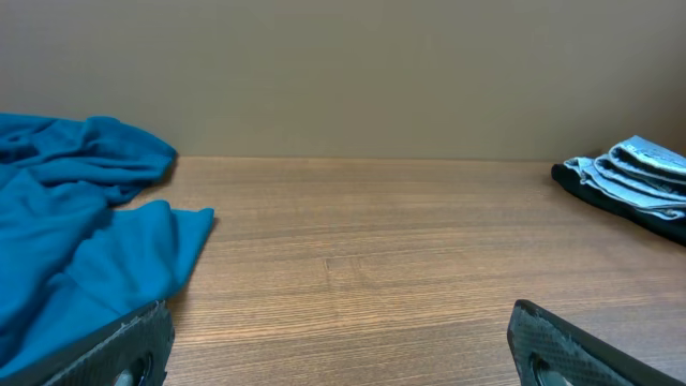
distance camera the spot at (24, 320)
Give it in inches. Estimated at 10.0in.
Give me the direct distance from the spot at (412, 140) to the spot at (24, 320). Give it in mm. About 572mm.
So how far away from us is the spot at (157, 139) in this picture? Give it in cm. Looks like 54.2cm.
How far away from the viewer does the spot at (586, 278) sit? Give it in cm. About 40.8cm from the camera.
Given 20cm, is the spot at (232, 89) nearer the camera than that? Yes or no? no
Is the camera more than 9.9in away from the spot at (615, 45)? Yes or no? yes
